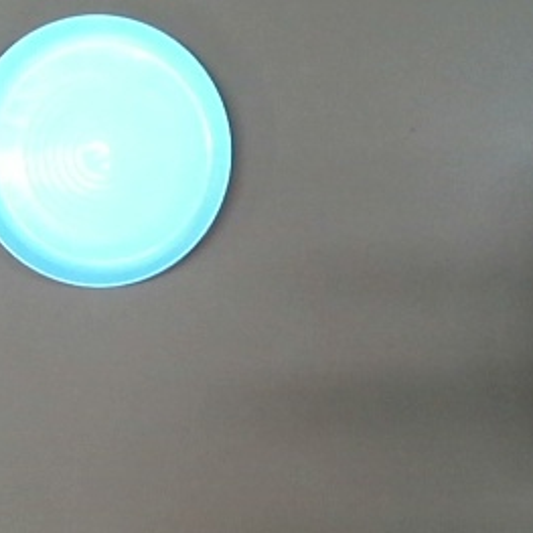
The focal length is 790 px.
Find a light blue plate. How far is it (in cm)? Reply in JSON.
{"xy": [100, 148], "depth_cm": 55.8}
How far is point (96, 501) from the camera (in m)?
0.602
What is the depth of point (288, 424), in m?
0.589
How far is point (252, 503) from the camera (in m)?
0.599
